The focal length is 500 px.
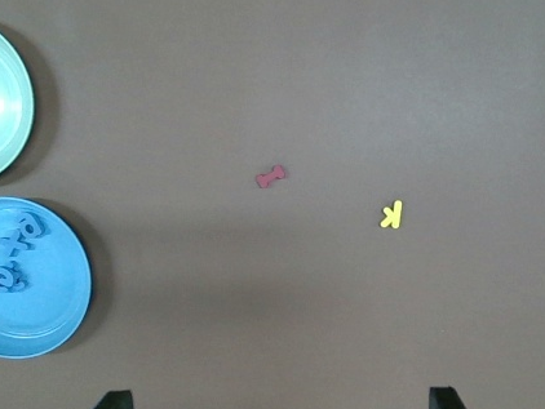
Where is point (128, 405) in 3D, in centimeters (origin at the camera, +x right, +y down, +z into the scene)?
(-4.3, 6.1, 15.4)

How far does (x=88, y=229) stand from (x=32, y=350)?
0.164m

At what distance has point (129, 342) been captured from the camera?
2.106ft

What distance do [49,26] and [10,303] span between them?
0.341 m

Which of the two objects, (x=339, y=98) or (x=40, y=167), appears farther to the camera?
(x=40, y=167)

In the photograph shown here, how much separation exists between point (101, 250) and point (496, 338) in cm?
49.8

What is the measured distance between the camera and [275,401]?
2.062ft

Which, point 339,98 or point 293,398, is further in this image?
point 293,398

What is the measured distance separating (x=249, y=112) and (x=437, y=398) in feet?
1.607

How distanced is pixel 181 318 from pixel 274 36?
14.08 inches

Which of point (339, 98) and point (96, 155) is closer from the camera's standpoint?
point (339, 98)

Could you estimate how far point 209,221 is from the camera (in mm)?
613

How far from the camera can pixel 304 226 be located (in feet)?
1.968

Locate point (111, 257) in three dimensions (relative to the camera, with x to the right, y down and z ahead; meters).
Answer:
(-0.196, 0.065, 0.632)

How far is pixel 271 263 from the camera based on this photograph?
0.610m

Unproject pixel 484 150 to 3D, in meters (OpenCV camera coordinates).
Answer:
(0.248, -0.064, 0.565)

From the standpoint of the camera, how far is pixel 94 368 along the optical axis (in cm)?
65.1

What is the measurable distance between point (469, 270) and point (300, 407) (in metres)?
0.272

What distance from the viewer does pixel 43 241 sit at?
24.89 inches

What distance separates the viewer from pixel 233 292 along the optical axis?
61.9 centimetres

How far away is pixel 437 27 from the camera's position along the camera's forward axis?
21.96 inches
